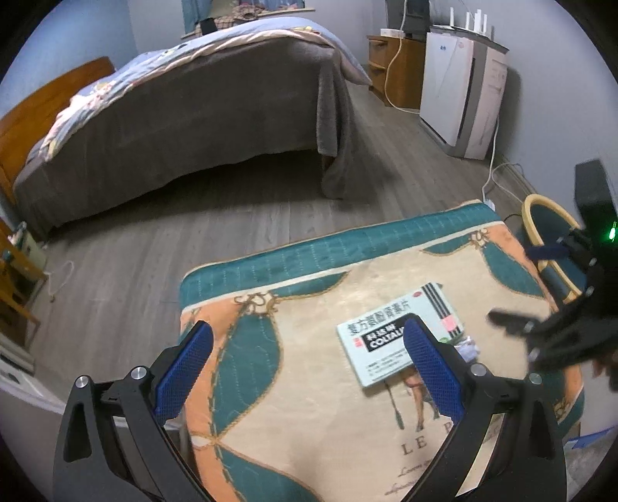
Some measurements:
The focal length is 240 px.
Verify: the spot at pixel x=168, y=187 has smaller depth from the camera than the spot at pixel x=416, y=64.
[A] Yes
[B] No
[A]
Verify: the spot at pixel x=318, y=267 has smaller depth from the camera than the spot at pixel x=341, y=133.
[A] Yes
[B] No
[A]
Verify: the spot at pixel x=119, y=197 has smaller depth from the camera than the spot at pixel x=316, y=107.
[A] Yes
[B] No
[B]
Distance of the spot at pixel x=341, y=133 relative to the spot at pixel x=119, y=197?
[A] 0.87 m
[B] 0.32 m
[C] 1.44 m
[D] 0.53 m
[A]
how far apart the spot at pixel x=416, y=64 and the spot at pixel x=316, y=107
[A] 9.11 m
[B] 2.23 m
[C] 1.10 m
[D] 4.51 m
[C]
Does the spot at pixel x=141, y=95 sit beyond the 0.3 m mark from the camera?
[A] Yes
[B] No
[A]
